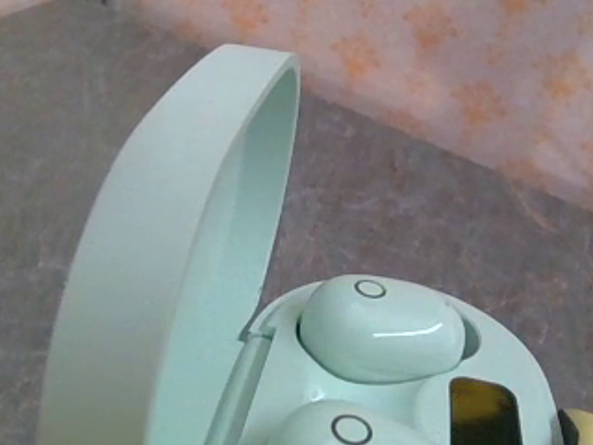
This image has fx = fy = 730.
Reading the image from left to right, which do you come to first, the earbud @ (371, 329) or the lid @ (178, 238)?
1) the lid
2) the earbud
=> 1
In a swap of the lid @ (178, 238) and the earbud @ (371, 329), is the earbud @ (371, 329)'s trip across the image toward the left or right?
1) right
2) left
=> 2
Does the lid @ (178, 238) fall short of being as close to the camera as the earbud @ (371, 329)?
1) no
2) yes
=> 1
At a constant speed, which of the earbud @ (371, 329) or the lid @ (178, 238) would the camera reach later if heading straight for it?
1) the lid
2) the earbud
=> 2
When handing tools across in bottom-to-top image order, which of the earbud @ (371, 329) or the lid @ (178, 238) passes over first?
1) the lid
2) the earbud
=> 2
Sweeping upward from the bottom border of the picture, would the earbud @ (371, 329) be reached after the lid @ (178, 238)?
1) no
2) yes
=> 1
